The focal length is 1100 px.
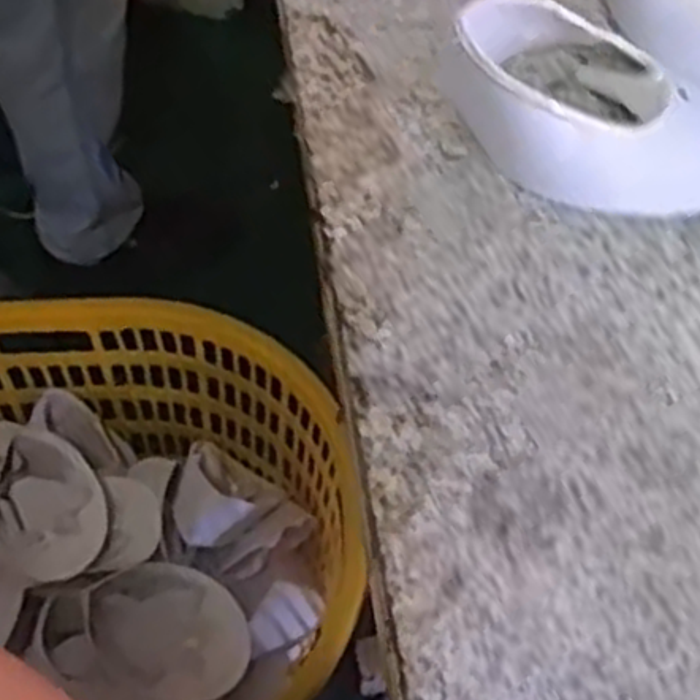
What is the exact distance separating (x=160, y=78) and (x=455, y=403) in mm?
1338

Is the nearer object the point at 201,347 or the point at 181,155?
the point at 201,347

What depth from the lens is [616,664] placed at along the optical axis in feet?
1.245

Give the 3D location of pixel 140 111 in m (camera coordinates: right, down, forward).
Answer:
(-0.316, -0.359, 1.646)

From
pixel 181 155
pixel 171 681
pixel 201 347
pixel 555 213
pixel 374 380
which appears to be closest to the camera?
pixel 374 380

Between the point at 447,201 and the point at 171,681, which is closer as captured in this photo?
the point at 447,201

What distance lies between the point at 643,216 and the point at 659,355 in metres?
0.074

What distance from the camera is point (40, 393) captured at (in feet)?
3.799

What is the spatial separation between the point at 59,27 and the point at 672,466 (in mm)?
924

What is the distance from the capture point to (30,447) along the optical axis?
108.6 centimetres

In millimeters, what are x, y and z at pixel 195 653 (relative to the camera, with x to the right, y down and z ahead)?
(-138, 271, 991)

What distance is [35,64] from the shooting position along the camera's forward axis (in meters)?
1.169

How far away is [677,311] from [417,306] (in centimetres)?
11.0

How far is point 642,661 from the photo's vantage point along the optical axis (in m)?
0.380

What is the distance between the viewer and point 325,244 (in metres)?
0.494

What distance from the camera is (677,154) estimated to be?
0.485 meters

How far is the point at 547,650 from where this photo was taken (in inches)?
15.04

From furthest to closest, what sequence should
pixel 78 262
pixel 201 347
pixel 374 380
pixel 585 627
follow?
1. pixel 78 262
2. pixel 201 347
3. pixel 374 380
4. pixel 585 627

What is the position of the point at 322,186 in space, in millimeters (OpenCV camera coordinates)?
(-13, -76, 509)

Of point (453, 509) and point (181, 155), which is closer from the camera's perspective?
point (453, 509)

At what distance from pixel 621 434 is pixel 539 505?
46 millimetres

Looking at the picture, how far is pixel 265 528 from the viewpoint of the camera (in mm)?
1087

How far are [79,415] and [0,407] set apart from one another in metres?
0.093
